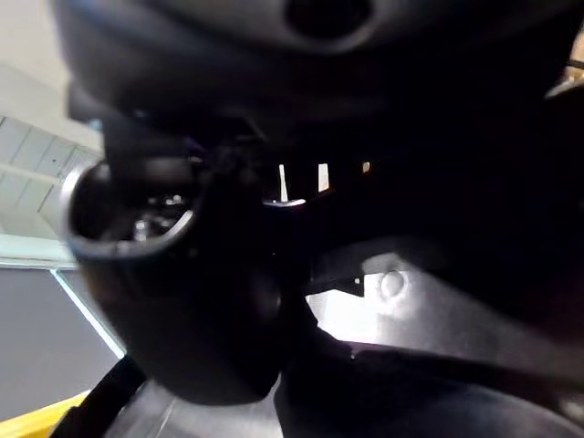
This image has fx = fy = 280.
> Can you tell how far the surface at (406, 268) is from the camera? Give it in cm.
Its depth is about 9.0 cm.
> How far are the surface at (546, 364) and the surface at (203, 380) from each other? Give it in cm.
~9.2 cm
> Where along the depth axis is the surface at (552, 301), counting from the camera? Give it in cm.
It's 7.9 cm away.
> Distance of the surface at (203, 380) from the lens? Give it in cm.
Its depth is about 7.0 cm.
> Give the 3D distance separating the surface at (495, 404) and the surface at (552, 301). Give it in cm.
Around 3.4 cm, point to point.
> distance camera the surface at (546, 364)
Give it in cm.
It's 7.5 cm away.
